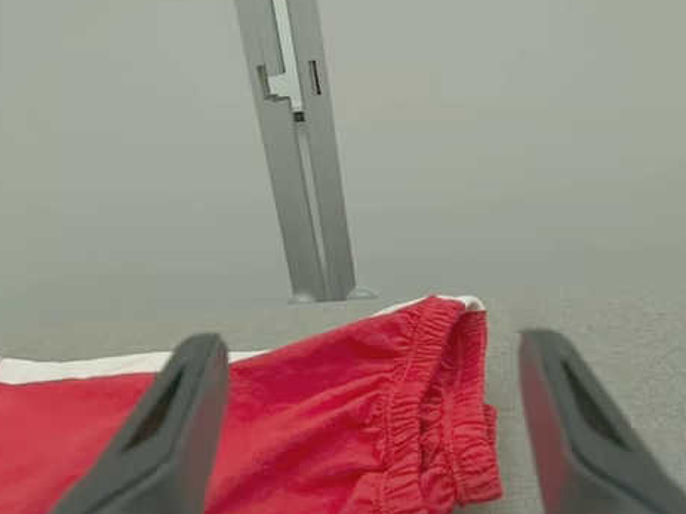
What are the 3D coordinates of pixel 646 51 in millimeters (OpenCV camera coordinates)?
(291, -197, 707)

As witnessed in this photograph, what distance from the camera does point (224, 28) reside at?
0.757 m

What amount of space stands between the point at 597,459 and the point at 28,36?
32.83 inches

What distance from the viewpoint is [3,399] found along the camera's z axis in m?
0.411

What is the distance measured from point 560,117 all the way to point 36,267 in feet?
2.064

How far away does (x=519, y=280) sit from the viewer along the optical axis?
80.9 cm

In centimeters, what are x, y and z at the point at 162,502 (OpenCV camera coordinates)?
(-2.1, 2.8, 8.2)

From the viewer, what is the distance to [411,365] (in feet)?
1.075

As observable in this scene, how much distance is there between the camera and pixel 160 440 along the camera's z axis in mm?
87

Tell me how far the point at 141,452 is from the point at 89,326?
487 mm

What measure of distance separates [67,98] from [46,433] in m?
0.524

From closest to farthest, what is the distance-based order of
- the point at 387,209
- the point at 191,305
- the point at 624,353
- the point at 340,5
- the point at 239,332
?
1. the point at 624,353
2. the point at 239,332
3. the point at 340,5
4. the point at 387,209
5. the point at 191,305

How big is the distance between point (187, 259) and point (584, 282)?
0.452 metres

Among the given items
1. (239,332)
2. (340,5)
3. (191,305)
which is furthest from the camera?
(191,305)

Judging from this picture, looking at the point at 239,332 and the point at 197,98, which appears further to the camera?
the point at 197,98

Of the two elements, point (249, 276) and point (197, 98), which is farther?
point (249, 276)

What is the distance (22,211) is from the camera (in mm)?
866

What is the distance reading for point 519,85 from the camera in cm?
73.7

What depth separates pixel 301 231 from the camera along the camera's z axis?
2.721 feet

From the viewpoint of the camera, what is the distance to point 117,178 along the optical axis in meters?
0.835

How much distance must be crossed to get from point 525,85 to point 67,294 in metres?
0.587

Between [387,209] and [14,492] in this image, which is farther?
[387,209]

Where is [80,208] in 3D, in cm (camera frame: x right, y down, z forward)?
(-30.3, -5.6, 85.4)
